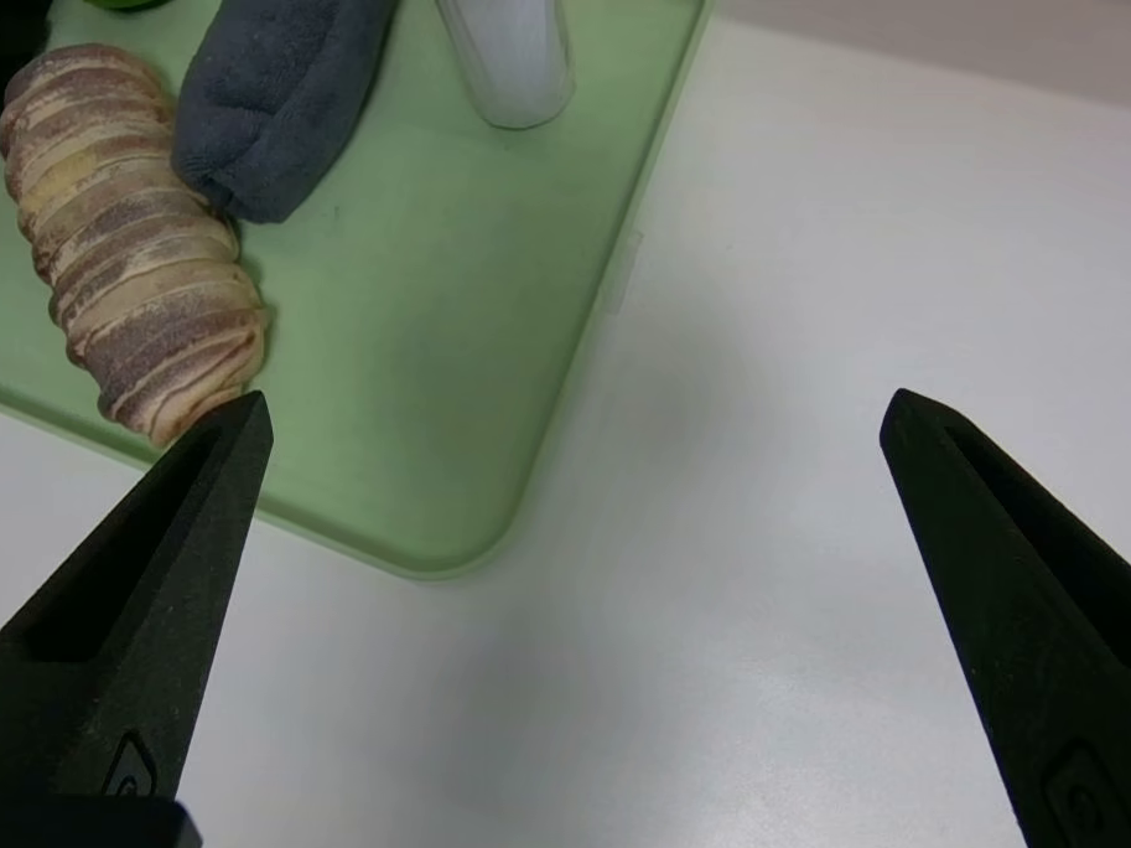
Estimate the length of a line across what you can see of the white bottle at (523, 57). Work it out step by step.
True size ≈ 3.6 cm
Edges: (463, 67), (568, 51)
Size in the image = √((568 − 463)² + (67 − 51)²) = 106 px
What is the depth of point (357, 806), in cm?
27.4
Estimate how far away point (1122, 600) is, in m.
0.080
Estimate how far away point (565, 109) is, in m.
0.293
